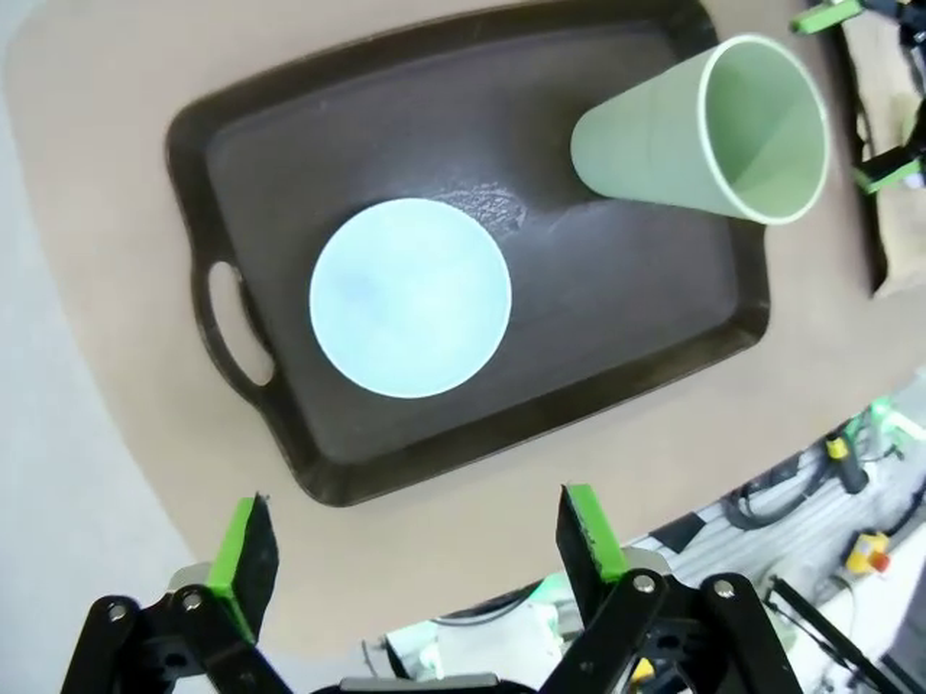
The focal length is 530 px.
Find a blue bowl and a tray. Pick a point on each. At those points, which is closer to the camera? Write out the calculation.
Blue bowl: at (411, 297), depth ≈ 29.5 cm
Tray: at (637, 302), depth ≈ 37.7 cm
Depths: 29.5 < 37.7
Closer to the camera: blue bowl
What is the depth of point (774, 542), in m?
0.713
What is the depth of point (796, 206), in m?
0.206
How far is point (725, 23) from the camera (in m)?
0.328
